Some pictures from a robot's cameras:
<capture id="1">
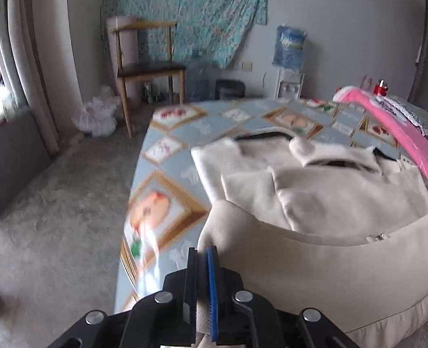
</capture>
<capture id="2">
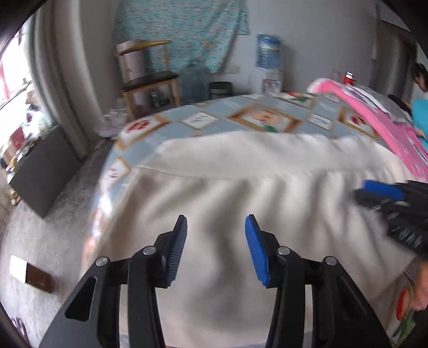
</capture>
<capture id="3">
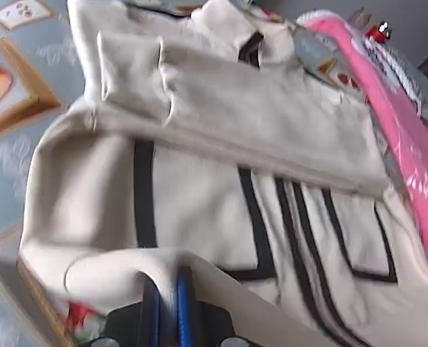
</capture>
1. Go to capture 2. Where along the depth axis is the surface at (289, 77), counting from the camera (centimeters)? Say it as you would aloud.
one hundred fifty-three centimetres
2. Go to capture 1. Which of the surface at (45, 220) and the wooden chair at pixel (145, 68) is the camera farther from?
the wooden chair at pixel (145, 68)
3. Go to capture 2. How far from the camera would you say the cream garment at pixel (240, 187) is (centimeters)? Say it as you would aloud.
seventeen centimetres
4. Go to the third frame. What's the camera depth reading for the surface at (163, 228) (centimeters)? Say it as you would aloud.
twenty-six centimetres
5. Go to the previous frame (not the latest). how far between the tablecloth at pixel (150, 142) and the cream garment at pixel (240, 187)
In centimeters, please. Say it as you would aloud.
twenty-one centimetres
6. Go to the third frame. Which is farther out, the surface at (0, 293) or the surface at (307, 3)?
the surface at (307, 3)
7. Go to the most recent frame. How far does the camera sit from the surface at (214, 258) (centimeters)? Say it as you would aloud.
twenty-seven centimetres
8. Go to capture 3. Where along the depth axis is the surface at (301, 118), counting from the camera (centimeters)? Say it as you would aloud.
forty-seven centimetres
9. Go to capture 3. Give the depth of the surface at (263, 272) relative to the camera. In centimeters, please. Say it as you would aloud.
twenty-eight centimetres
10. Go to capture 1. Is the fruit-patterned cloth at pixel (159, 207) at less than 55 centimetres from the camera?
yes
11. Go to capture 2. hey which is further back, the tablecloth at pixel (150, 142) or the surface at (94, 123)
the surface at (94, 123)
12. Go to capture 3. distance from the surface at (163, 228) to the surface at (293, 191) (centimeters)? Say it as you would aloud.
seventeen centimetres
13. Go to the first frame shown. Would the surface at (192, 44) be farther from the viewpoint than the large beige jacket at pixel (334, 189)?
yes
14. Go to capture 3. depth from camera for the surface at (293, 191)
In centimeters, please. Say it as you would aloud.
thirty-eight centimetres
